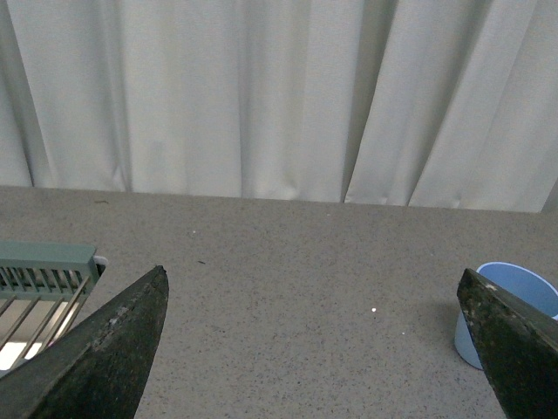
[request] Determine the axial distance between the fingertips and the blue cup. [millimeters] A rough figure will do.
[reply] Around 213 millimetres.
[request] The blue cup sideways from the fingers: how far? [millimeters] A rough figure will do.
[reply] Right by 249 millimetres.
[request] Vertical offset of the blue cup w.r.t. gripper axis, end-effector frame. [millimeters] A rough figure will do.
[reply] Down by 183 millimetres.
